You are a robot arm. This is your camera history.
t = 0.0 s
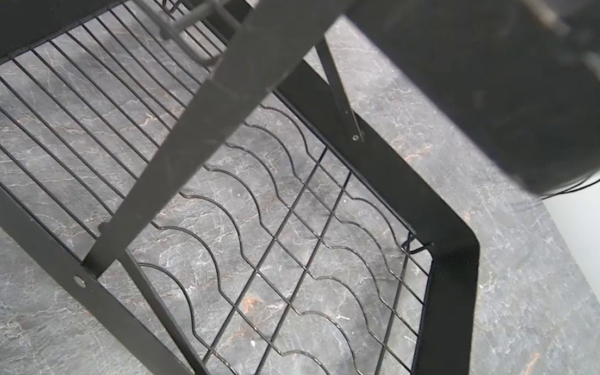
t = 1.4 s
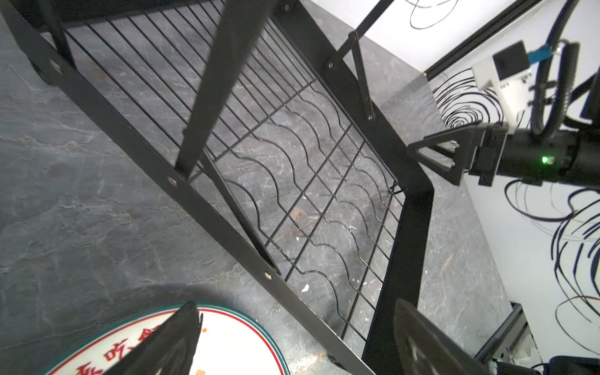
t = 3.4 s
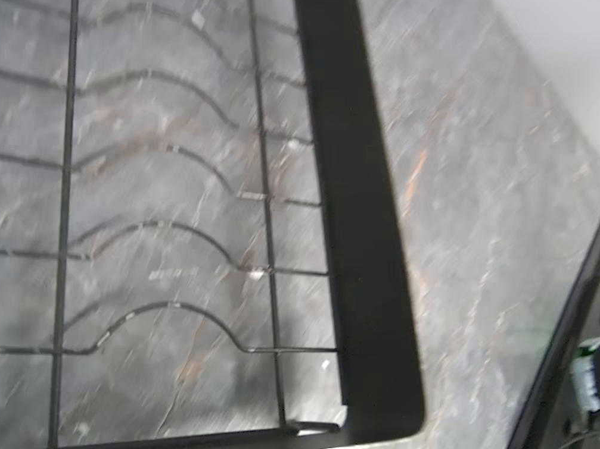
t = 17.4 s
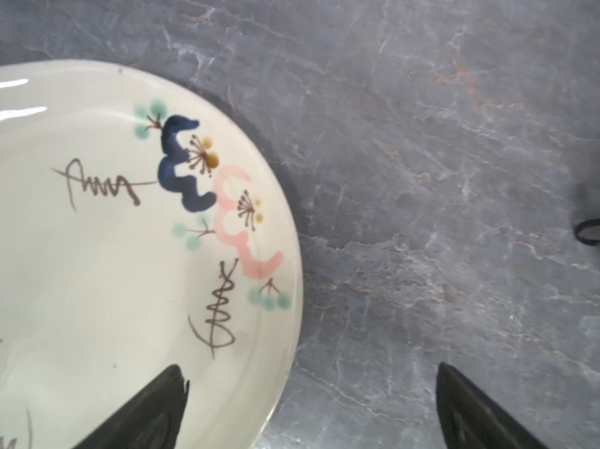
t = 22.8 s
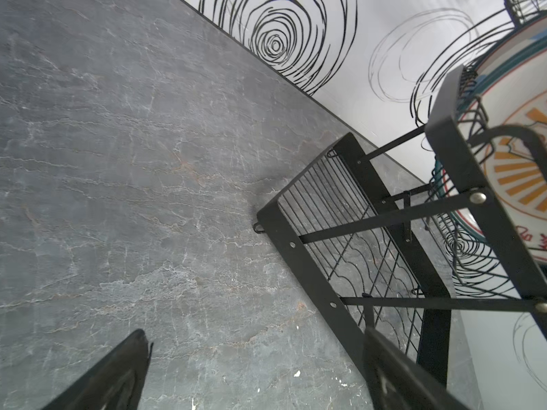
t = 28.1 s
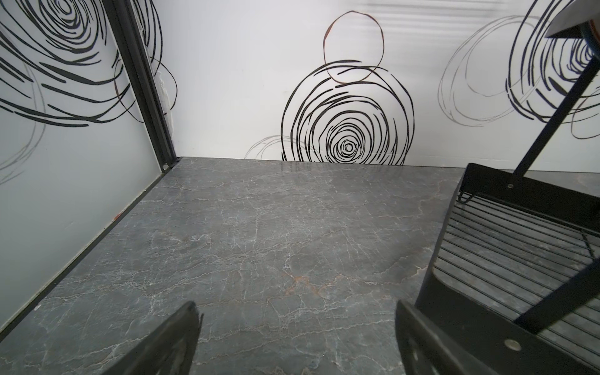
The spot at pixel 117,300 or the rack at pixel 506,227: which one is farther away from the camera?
rack at pixel 506,227
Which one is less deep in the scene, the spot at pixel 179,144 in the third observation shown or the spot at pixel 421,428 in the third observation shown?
spot at pixel 421,428 in the third observation shown
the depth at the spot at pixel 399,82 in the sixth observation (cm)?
44.8
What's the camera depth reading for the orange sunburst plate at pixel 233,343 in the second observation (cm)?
17.6
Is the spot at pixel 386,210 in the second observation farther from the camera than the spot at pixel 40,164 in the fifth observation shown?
yes
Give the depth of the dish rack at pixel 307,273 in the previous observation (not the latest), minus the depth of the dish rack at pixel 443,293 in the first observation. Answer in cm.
-7.4
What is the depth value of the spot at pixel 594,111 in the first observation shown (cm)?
6.9
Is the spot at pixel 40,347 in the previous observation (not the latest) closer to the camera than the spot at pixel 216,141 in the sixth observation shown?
yes
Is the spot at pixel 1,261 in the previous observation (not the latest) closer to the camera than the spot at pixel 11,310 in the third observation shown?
no
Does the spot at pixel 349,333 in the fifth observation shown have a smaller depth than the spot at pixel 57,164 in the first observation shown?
no
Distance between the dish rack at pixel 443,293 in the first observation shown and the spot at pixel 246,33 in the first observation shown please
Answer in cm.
36.7
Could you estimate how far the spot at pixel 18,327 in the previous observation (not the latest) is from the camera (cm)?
16.6
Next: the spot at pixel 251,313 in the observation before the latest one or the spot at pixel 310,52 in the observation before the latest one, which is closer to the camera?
spot at pixel 251,313 in the observation before the latest one
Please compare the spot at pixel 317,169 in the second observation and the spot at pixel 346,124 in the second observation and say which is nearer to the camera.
spot at pixel 317,169 in the second observation
